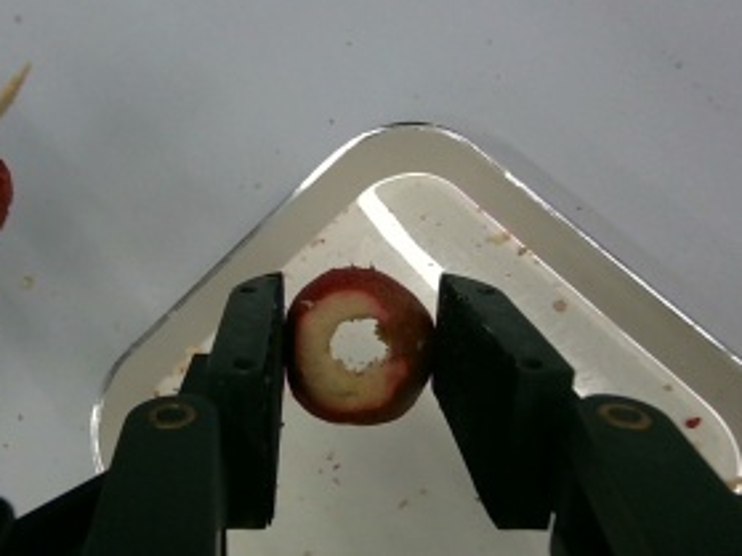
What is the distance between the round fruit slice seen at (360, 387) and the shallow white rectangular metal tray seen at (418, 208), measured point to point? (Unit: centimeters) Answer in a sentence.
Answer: distance from the round fruit slice seen at (360, 387) to the shallow white rectangular metal tray seen at (418, 208) is roughly 11.2 centimeters
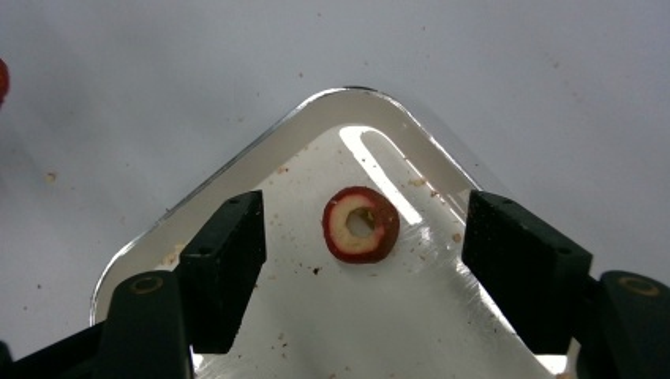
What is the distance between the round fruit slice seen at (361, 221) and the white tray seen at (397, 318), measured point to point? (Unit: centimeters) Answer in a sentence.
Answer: distance from the round fruit slice seen at (361, 221) to the white tray seen at (397, 318) is roughly 4.1 centimeters
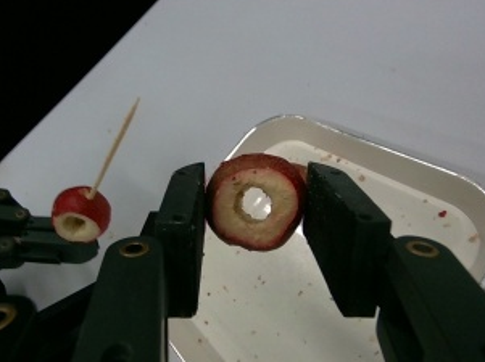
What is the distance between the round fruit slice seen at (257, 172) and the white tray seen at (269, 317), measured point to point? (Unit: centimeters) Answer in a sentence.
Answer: distance from the round fruit slice seen at (257, 172) to the white tray seen at (269, 317) is roughly 12.0 centimeters
